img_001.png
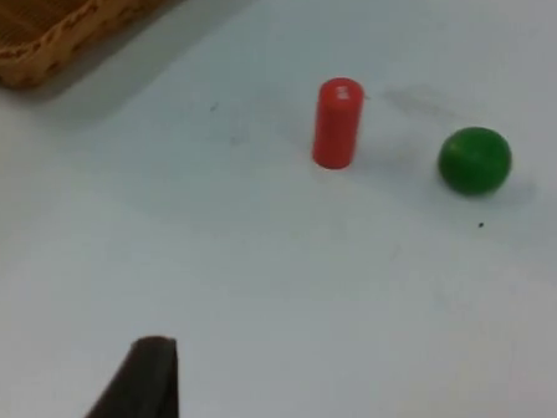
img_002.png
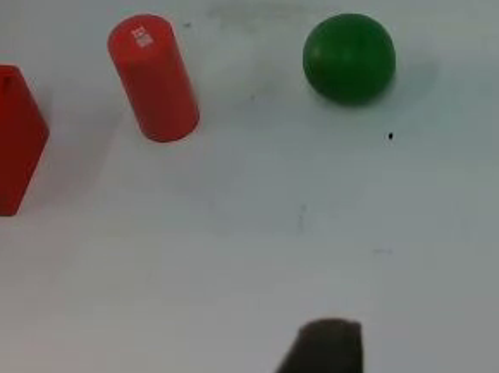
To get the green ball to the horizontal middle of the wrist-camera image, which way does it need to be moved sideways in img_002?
Left

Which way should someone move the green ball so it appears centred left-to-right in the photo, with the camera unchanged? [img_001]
Left

